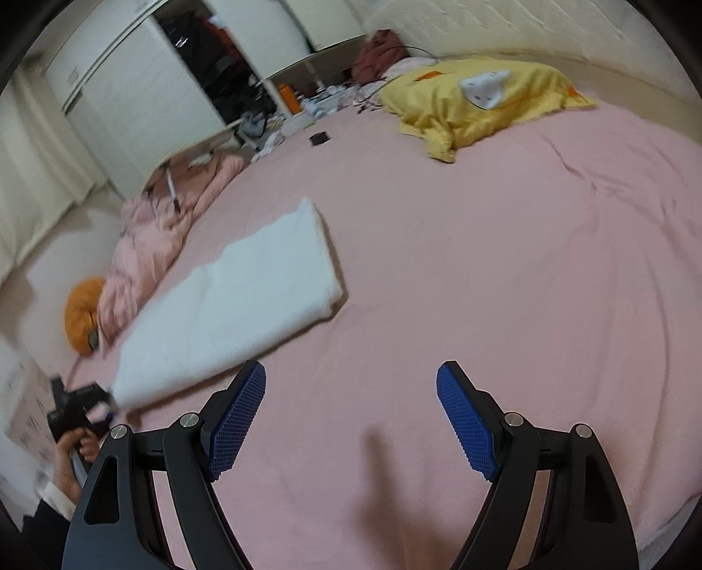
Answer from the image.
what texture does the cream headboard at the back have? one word Quilted
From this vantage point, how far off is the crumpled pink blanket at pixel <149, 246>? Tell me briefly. Maybe 69.8 cm.
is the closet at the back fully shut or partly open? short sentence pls The closet is partly open.
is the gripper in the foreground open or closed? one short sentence The gripper is open.
